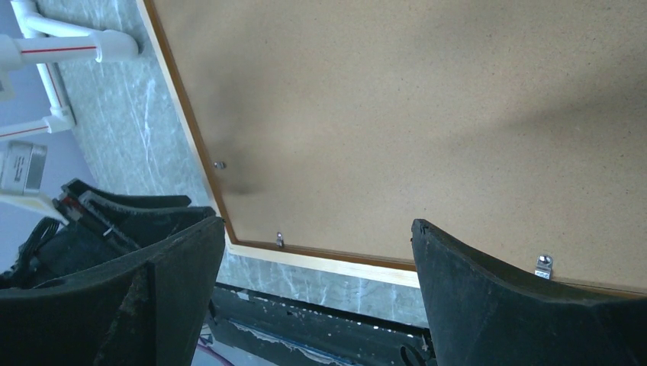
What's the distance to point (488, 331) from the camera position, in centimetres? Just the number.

7.6

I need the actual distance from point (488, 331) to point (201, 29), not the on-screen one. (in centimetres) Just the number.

36.0

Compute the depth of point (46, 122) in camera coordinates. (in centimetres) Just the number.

65.7

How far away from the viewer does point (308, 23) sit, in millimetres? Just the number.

252

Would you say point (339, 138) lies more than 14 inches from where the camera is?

No

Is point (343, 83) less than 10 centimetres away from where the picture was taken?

No

